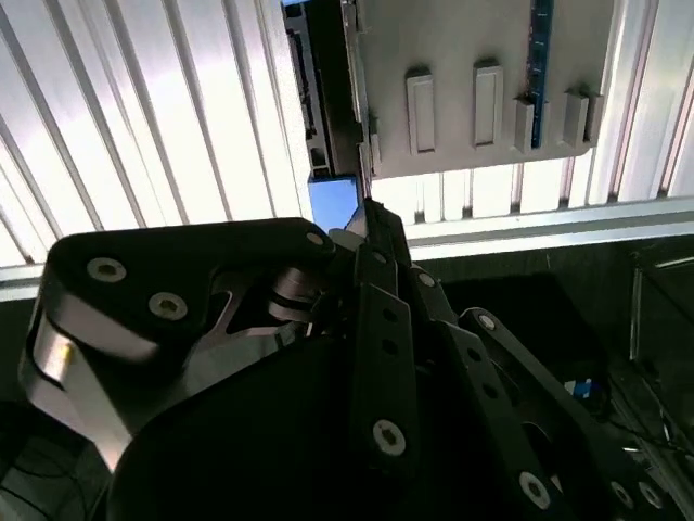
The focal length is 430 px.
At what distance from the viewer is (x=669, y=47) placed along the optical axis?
28.8 centimetres

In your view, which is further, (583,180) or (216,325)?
(583,180)

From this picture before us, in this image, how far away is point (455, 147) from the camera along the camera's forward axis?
0.320 meters

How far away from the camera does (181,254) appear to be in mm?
86

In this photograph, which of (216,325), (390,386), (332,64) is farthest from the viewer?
(332,64)

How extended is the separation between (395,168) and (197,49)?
0.541 feet

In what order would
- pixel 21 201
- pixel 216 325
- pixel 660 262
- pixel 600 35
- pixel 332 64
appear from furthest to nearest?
pixel 660 262
pixel 21 201
pixel 600 35
pixel 332 64
pixel 216 325

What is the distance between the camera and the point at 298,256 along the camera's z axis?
10.4 cm

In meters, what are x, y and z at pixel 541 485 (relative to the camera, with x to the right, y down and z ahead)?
(0.031, 0.036, 0.067)

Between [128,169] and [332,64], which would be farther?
[128,169]

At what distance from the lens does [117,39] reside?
0.972 feet

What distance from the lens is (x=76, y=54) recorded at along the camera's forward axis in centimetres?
30.2

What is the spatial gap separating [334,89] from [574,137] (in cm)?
21.1

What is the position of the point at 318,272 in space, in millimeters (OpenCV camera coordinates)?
(-7, 4, 109)

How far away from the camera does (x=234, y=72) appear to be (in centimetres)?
30.6

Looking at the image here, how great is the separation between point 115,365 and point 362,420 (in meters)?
0.043

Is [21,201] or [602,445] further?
[21,201]

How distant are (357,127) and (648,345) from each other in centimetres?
140.1

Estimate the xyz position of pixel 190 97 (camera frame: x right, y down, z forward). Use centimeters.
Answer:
(-11.5, -11.9, 31.5)

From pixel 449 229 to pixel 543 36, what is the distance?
0.156 metres

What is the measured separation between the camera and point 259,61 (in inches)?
11.89

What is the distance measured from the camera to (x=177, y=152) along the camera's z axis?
0.337 metres

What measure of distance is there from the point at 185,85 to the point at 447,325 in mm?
290
